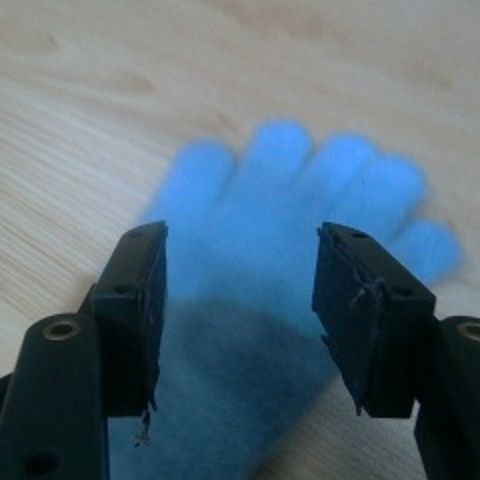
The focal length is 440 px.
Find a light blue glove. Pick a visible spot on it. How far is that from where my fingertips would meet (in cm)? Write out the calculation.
Where the fingertips would meet: pixel (233, 264), depth ~ 11.2 cm
Light blue glove: pixel (249, 369), depth ~ 12.0 cm
Forward = object depth - fingertip depth = 12.0 - 11.2 = 0.8 cm
Right of the fingertips ~ 0.5 cm
Down from the fingertips ~ 2.9 cm
Total distance = sqrt(forward**2 + right**2 + down**2) = sqrt(0.8**2 + 0.5**2 + 2.9**2) = 3.0 cm
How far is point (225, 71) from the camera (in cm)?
16.7
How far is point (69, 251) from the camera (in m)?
0.138
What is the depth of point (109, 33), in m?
0.179
